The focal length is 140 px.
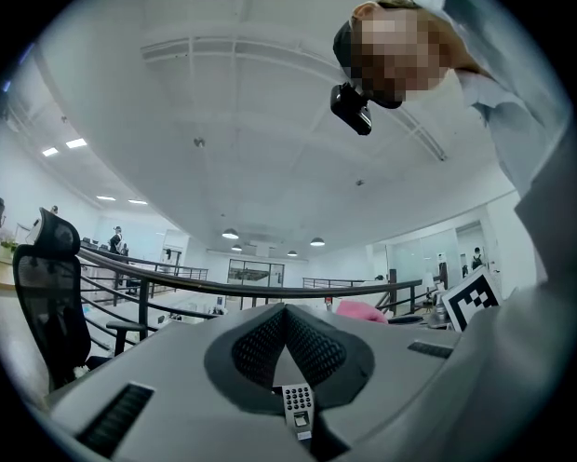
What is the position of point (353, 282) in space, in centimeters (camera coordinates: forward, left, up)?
(455.6, -229.4, -183.3)

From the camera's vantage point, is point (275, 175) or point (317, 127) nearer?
point (317, 127)

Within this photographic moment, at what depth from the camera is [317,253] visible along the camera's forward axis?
6.183 metres

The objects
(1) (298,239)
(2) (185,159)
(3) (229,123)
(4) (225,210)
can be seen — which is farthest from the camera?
(1) (298,239)

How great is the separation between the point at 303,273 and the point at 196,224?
5246 mm

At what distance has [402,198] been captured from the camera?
2918 mm

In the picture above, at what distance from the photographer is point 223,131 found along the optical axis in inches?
86.71

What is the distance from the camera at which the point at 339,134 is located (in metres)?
2.215

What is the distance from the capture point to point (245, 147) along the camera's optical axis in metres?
2.596

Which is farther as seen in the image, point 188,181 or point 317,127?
point 188,181

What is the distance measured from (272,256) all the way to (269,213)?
2.443 m

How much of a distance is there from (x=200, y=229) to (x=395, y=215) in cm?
625.1

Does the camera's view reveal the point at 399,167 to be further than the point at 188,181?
No

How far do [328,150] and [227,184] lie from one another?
2777 millimetres

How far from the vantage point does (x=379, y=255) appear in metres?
4.765

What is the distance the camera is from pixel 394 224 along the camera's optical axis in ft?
10.187

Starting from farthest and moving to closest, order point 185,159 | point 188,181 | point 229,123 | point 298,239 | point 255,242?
point 298,239, point 255,242, point 188,181, point 185,159, point 229,123

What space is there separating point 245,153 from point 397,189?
3.829 metres

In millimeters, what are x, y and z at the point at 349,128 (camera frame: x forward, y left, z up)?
(2049, -1074, 1824)

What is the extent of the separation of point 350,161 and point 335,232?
2.889 meters

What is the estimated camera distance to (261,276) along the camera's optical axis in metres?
6.342

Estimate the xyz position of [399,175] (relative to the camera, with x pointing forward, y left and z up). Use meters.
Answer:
(2.881, -2.812, 1.413)

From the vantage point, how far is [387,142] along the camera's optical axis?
2153mm
